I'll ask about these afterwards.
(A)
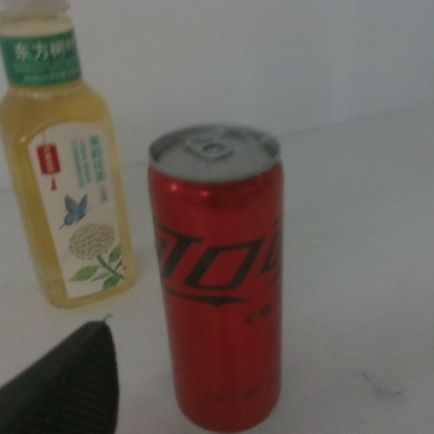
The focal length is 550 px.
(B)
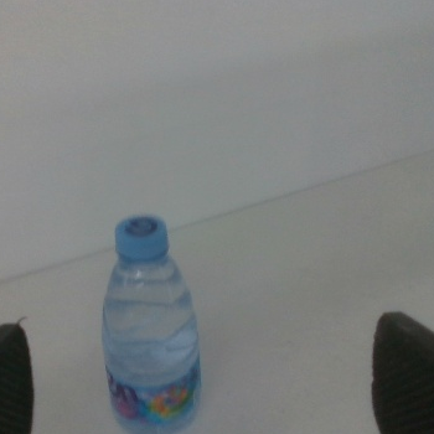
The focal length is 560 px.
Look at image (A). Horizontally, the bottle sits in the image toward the left.
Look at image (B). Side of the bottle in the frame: left.
